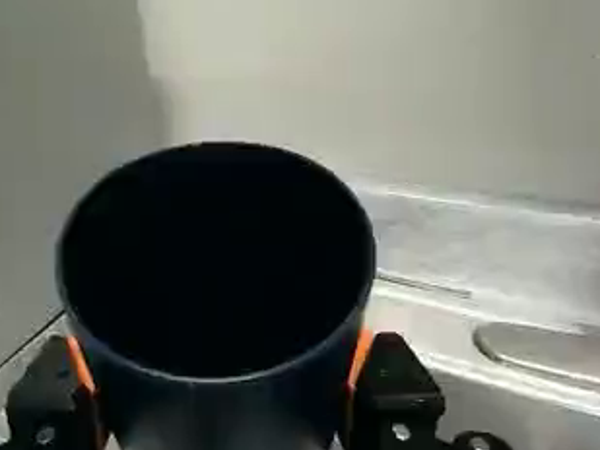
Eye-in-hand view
<question>Pixel (22, 61) is how far from pixel (529, 272)? (Unit: centimeters) A rough figure will do. Tell me briefly.</question>
<answer>My estimate is 49 cm.</answer>
<question>What is the Euclidean distance between pixel (447, 355) and pixel (575, 352)? (Unit: centimeters) A rough figure will do. Tell me briefly.</question>
<answer>About 10 cm apart.</answer>
<question>Can you estimate how far pixel (418, 109) is from pixel (57, 441)? (Unit: centimeters) A rough figure will do. Tell me briefly.</question>
<answer>The distance is about 44 cm.</answer>
<question>What depth does the camera see pixel (57, 441) at? (Unit: centimeters) A rough figure will do. Tell me briefly.</question>
<answer>The camera is 11 cm from pixel (57, 441).</answer>
<question>What's the distance to pixel (22, 61) from the camera position? (Unit: centimeters) A rough figure will do. Tell me briefly.</question>
<answer>I'd estimate 32 cm.</answer>
